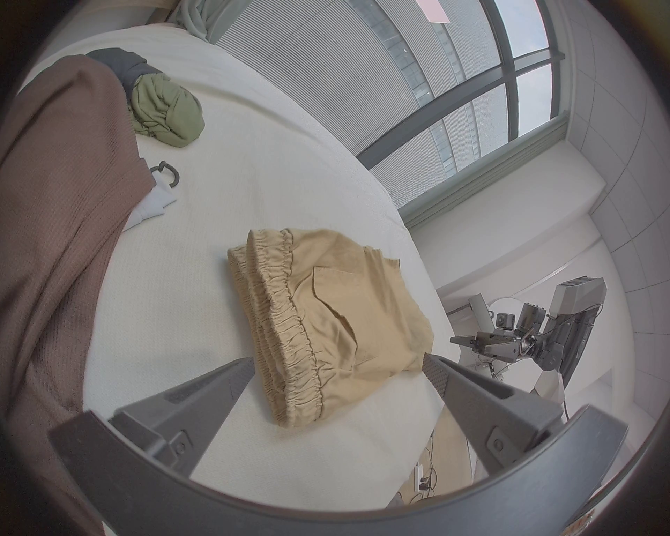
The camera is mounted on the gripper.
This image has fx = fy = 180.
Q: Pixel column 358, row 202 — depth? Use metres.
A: 0.559 metres
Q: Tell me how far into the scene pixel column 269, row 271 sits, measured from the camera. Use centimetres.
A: 12.6 centimetres
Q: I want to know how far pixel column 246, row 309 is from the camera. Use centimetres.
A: 13.9 centimetres
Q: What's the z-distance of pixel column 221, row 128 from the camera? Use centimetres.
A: 21.4 centimetres
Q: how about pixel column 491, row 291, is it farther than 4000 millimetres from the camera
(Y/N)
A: N
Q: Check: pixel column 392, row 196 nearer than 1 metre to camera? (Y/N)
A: N
